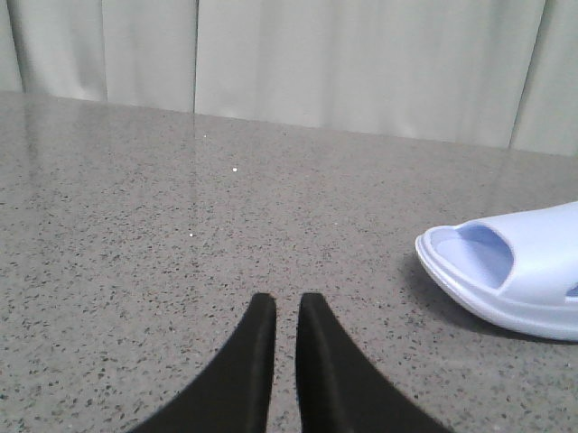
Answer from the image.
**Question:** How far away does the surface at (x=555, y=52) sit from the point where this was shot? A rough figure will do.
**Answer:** The surface at (x=555, y=52) sits about 57 cm away.

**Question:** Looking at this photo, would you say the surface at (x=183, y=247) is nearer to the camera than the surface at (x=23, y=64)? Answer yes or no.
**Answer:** yes

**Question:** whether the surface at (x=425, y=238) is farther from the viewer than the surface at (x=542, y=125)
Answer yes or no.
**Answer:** no

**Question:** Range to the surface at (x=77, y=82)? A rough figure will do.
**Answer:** The surface at (x=77, y=82) sits about 61 cm away.

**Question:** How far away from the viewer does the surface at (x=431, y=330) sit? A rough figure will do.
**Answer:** Its depth is about 25 cm.

